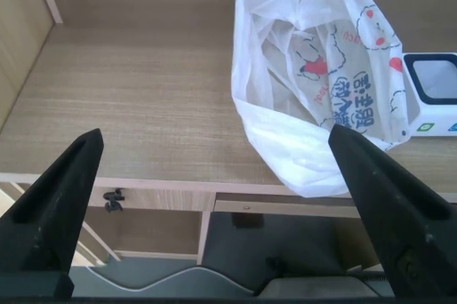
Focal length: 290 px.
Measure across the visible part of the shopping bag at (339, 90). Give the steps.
Actual span ≈ 22.6 cm
Edge pixels: (231, 90), (405, 90)
Apparent span = 405 - 231 = 174 px
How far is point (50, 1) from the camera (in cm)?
53.3
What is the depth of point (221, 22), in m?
0.589
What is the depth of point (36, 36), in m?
0.513
